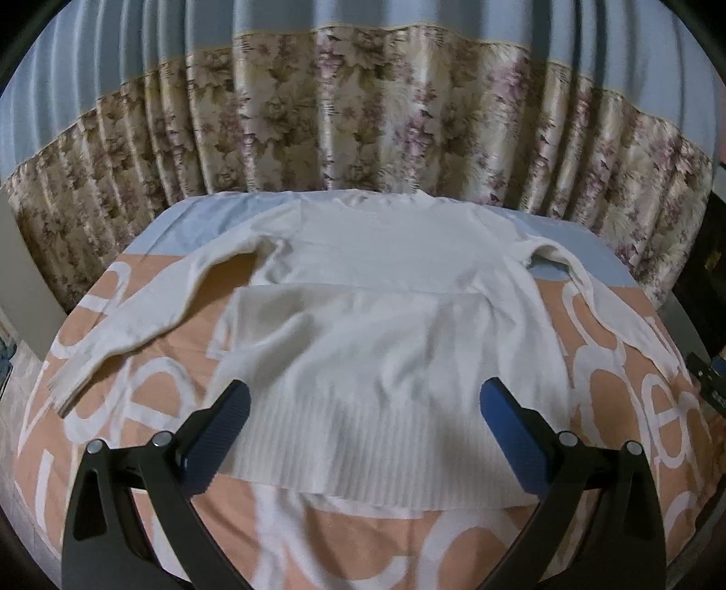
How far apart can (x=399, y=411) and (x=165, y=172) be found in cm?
89.8

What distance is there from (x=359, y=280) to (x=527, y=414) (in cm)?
27.5

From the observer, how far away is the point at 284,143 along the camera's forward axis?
65.9cm

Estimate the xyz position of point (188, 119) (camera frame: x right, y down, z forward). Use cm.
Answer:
(-49.9, -51.1, 56.1)

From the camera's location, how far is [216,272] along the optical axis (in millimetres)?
347

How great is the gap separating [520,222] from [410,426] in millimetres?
459

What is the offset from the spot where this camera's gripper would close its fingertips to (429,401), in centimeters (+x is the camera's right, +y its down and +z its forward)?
(5.7, 5.3, 9.1)

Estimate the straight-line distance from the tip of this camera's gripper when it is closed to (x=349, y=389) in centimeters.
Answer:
10.9

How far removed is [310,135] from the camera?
0.691 meters

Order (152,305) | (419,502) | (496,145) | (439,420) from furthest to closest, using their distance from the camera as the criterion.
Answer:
(496,145) → (152,305) → (439,420) → (419,502)

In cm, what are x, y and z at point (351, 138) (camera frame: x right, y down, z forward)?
(-3.1, -41.8, 64.9)

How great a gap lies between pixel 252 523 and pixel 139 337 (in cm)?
24.8

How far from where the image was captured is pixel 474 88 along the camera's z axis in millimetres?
525

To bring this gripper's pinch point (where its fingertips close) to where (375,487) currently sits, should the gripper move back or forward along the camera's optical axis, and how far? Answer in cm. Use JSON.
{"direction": "forward", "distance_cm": 3.7}

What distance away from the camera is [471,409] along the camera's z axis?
215mm

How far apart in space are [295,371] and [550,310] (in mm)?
322

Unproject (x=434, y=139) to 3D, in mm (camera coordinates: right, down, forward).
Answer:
(166, -374, 567)

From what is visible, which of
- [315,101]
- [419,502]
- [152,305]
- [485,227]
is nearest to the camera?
[419,502]

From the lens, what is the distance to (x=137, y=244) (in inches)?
15.72

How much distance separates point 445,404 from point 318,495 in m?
0.128

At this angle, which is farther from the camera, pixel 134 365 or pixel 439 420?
pixel 134 365

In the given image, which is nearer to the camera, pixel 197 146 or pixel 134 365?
pixel 134 365

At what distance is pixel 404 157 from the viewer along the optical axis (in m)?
0.634

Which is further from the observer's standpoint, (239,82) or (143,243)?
(239,82)

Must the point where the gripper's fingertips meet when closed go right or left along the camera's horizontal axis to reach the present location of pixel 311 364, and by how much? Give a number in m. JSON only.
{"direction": "left", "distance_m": 0.047}

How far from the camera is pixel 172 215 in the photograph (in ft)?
1.526

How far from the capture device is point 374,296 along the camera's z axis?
0.292 meters
